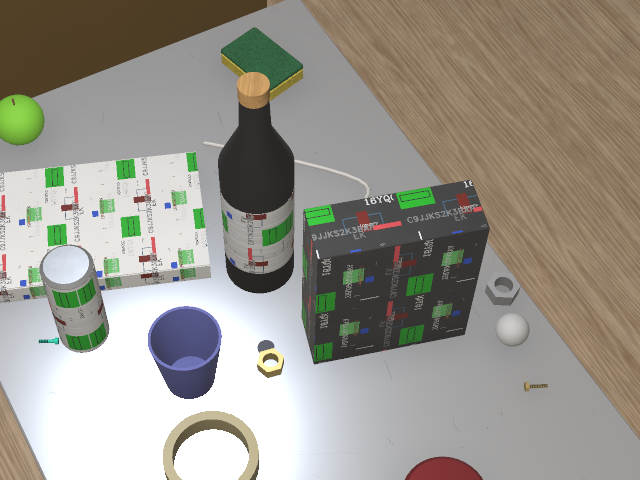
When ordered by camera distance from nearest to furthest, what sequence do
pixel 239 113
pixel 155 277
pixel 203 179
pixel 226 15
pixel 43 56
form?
pixel 239 113 → pixel 155 277 → pixel 203 179 → pixel 43 56 → pixel 226 15

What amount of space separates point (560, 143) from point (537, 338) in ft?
3.46

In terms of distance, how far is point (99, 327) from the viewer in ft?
4.15

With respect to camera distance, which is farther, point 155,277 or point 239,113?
point 155,277

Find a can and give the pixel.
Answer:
[75,298]

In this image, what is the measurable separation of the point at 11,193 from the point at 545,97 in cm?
128.7

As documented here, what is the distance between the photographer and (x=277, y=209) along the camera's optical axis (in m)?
1.22

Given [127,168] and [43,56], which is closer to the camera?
[127,168]

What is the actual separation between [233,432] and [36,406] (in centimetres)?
20.7

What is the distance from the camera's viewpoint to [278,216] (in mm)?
1229

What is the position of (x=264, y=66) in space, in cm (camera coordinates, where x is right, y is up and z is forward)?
(-6.8, 21.3, 149.4)

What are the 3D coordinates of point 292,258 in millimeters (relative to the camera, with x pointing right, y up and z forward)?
(-30, -20, 1329)

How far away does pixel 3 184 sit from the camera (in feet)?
4.54

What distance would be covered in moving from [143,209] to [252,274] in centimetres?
15.7

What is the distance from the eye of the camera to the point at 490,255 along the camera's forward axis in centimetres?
137.2

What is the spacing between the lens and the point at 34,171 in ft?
4.57

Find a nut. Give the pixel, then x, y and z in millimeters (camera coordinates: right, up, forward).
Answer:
[273, 356], at (-49, -123, 1285)

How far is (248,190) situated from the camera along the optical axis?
1184mm

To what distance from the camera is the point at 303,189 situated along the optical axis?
141.9cm
